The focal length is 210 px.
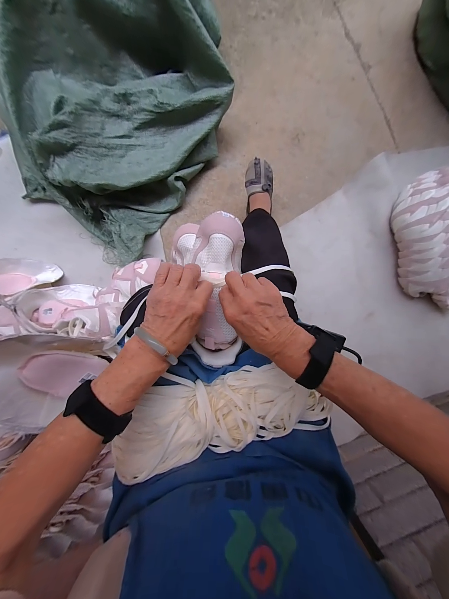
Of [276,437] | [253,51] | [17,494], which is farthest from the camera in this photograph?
[253,51]

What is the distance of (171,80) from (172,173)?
0.781 ft

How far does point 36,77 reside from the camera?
1.813ft

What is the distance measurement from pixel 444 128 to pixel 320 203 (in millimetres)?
585

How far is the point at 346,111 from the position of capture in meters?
0.78

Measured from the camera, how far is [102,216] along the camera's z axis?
26.98 inches

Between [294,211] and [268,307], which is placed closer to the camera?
[268,307]

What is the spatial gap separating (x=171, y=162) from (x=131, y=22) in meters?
0.31

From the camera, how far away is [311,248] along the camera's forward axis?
0.75 m

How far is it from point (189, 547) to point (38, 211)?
38.00 inches

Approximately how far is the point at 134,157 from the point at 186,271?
58.9 cm

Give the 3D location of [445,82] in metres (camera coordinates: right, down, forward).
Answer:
(0.815, -0.801, 0.768)

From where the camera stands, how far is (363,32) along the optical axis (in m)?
0.82

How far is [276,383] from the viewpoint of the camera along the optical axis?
0.32 metres

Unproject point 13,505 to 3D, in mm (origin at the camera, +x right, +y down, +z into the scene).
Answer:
(-169, 164, 167)

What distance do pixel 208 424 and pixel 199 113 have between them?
0.80 m

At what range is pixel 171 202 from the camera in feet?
2.38

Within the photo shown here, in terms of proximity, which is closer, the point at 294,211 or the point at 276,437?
the point at 276,437

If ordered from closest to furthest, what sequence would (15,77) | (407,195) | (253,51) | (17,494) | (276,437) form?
(17,494) → (276,437) → (15,77) → (407,195) → (253,51)

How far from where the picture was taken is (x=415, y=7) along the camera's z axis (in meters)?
0.86

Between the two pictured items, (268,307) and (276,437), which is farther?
(276,437)

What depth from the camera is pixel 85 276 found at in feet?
2.39

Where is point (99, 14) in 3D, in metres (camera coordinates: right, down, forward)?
(-0.307, -0.697, 0.511)
